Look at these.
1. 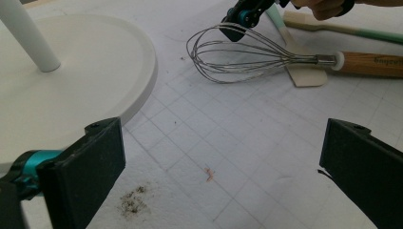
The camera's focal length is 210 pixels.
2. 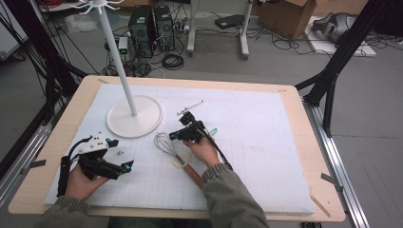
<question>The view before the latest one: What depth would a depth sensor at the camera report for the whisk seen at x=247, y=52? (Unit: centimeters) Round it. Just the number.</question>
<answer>24</answer>
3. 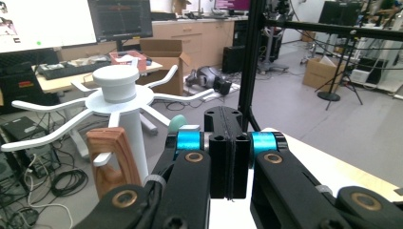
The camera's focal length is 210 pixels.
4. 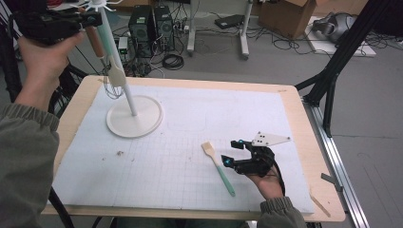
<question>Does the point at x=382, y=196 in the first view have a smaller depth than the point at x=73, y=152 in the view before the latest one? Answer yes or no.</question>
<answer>yes</answer>
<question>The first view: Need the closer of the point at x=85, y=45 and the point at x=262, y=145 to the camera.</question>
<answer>point at x=262, y=145</answer>
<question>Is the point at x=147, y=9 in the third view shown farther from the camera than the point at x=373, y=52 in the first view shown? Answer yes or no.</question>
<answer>yes</answer>
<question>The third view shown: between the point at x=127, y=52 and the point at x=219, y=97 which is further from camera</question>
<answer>point at x=219, y=97</answer>
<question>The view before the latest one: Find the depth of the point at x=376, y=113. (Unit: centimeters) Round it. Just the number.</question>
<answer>238</answer>
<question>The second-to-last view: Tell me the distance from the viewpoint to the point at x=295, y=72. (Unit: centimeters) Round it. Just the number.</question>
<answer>362</answer>
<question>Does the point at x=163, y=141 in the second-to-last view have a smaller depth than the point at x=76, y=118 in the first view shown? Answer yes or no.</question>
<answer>no</answer>
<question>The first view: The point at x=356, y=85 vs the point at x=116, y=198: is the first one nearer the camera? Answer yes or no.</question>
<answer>no</answer>
